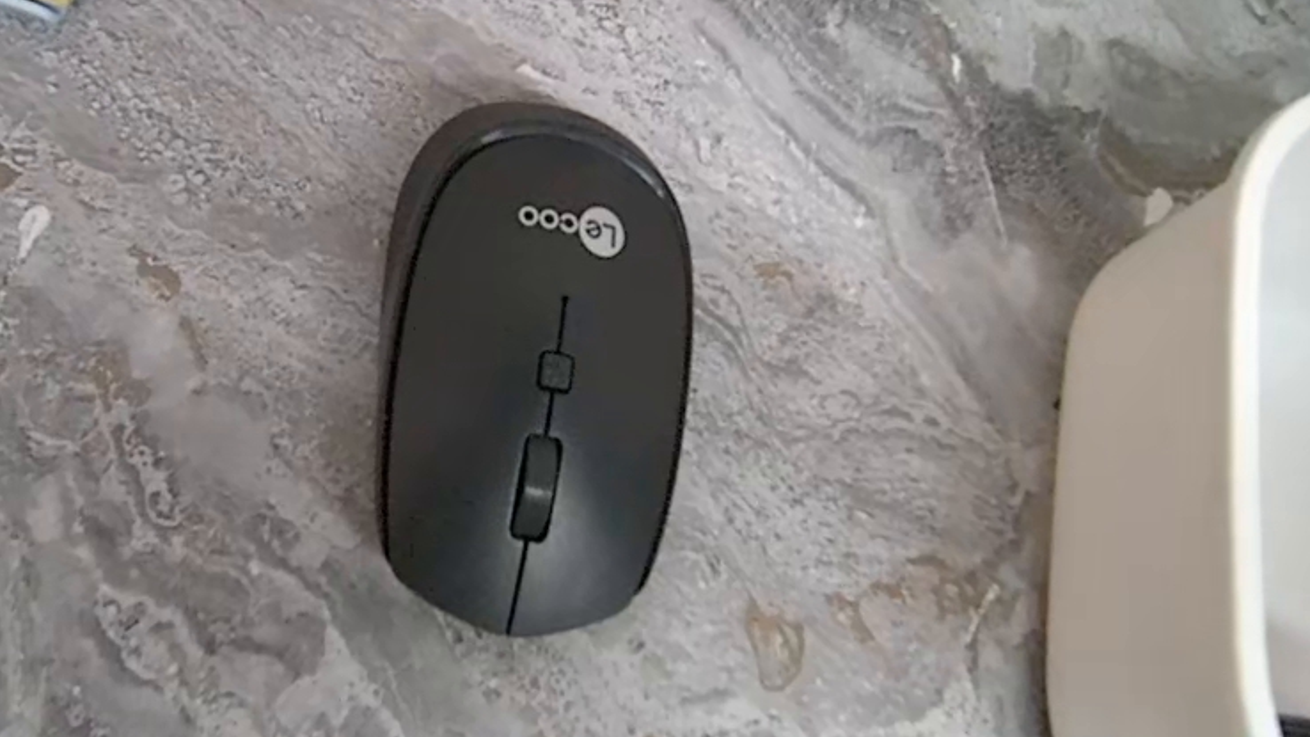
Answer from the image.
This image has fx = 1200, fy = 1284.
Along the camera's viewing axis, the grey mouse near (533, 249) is 215 mm out.
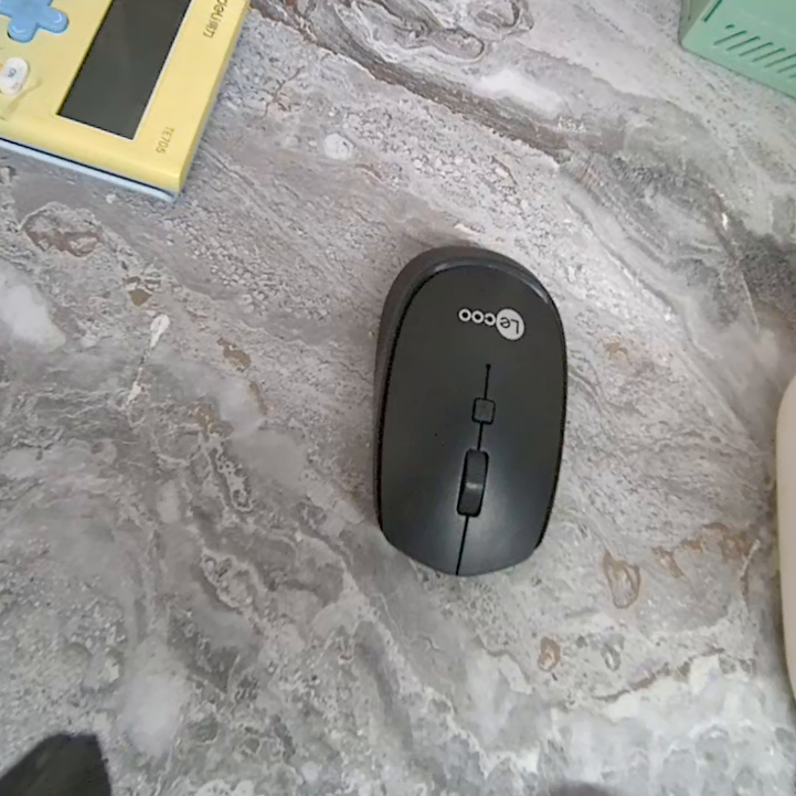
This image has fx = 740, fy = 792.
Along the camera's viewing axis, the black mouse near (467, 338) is 217 mm out.
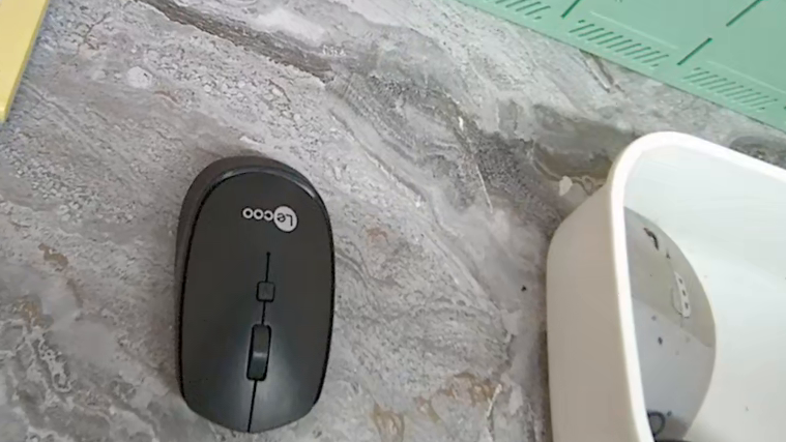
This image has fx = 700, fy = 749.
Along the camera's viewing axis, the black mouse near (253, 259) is 245 mm out.
